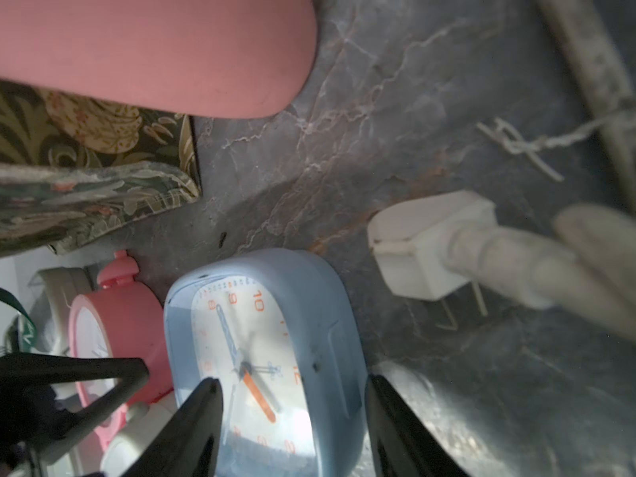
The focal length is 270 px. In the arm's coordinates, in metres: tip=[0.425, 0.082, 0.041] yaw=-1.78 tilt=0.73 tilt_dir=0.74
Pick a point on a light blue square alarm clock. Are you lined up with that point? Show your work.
Light blue square alarm clock: pixel (262, 326)
Where the gripper would land, going straight down: (300, 384)
Gap right in the picture ~ -0.019 m
Gap up in the picture ~ 0.015 m
Picture right, in the arm's axes = (cos(yaw), sin(yaw)) = (cos(-1.78), sin(-1.78)) = (-0.208, -0.978)
Picture up, in the arm's axes = (-sin(yaw), cos(yaw)) = (0.978, -0.208)
Move = gap right * picture right + gap up * picture up = -0.019 * (-0.208, -0.978) + 0.015 * (0.978, -0.208) = (0.019, 0.015) m
Target = tip + move = (0.425, 0.082) + (0.019, 0.015) = (0.444, 0.097) m
Distance to move = sqrt(0.019**2 + 0.015**2) = 0.024 m
Lined up (within 0.02 m)? 0.024 >= 0.02, so no
